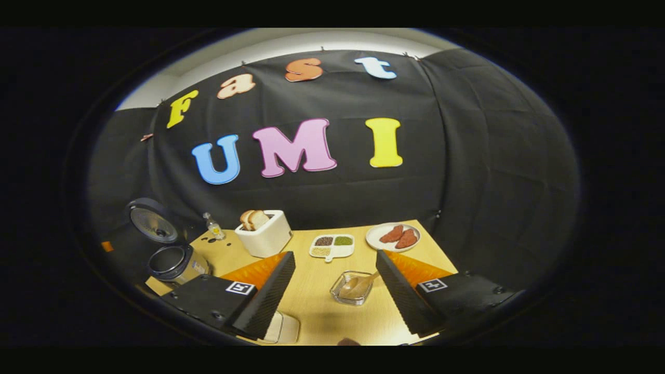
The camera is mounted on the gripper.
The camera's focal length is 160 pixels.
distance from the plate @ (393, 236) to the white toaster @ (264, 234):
45.7 cm
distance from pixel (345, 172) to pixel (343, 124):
23.5 cm
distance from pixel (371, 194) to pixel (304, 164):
33.1 cm
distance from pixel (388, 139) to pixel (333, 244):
53.4 cm
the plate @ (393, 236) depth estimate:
53.6 cm
